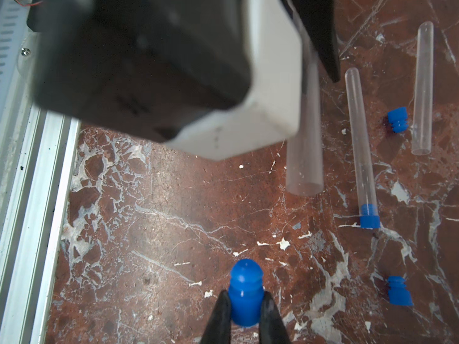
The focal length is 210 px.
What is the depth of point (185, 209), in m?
0.21
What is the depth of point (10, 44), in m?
0.26
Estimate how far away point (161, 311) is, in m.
0.19
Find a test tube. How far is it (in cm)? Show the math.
Location: (362, 154)
Endpoints: (349, 69), (370, 228)
Size in pixels = √((370 - 349)² + (228 - 69)²) = 160 px
Actual size ≈ 15.9 cm
Depth = focal length · actual size / size in pixels = 210 · 15.9 / 160 = 20.9 cm
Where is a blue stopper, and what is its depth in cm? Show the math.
Location: (247, 290)
Endpoints: (228, 292), (264, 292)
Size in pixels = 264 - 228 = 36 px
Actual size ≈ 1.5 cm
Depth = focal length · actual size / size in pixels = 210 · 1.5 / 36 = 8.8 cm
